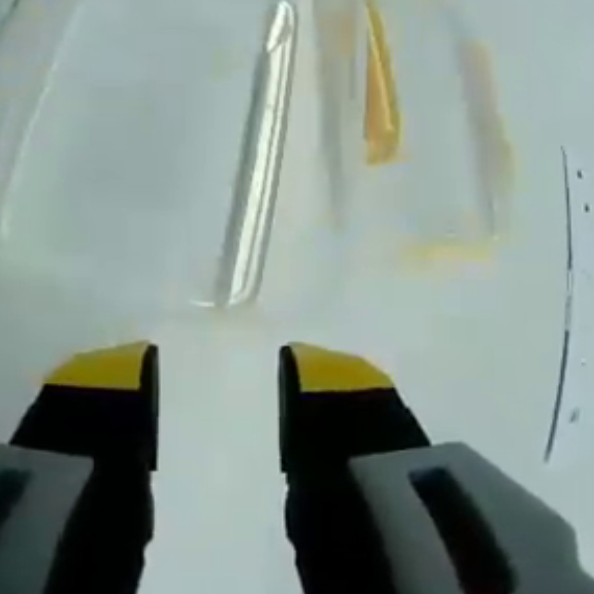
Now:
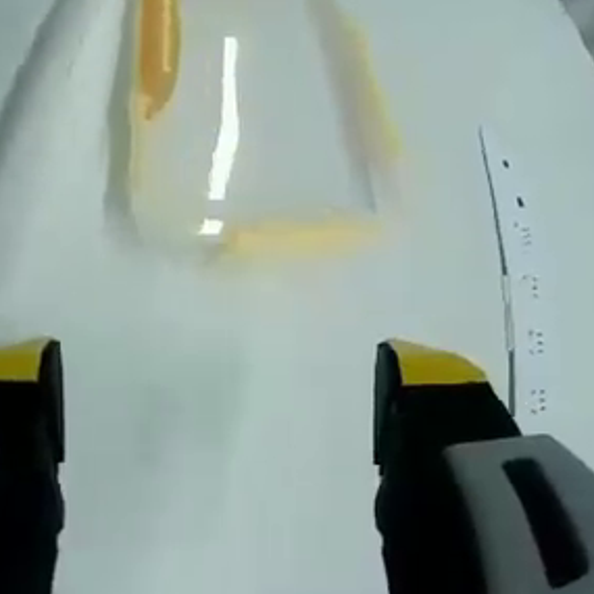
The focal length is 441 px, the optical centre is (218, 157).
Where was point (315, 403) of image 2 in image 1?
[450, 370]
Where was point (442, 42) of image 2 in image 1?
[540, 57]
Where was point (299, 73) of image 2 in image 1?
[446, 103]
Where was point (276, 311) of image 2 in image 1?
[433, 304]
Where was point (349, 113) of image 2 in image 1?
[479, 138]
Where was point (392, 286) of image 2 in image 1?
[501, 282]
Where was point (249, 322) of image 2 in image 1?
[417, 313]
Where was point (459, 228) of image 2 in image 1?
[545, 233]
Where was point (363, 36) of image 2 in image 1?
[486, 59]
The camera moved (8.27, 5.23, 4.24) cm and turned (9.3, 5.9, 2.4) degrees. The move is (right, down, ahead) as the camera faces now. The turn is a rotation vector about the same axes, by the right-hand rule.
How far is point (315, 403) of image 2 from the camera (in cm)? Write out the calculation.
Same point in image 1: (450, 370)
Lens distortion: too large to triangulate
Estimated depth ≈ 16.4 cm
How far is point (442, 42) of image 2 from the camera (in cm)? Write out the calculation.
Same point in image 1: (540, 57)
Lens distortion: too large to triangulate
Estimated depth ≈ 36.3 cm
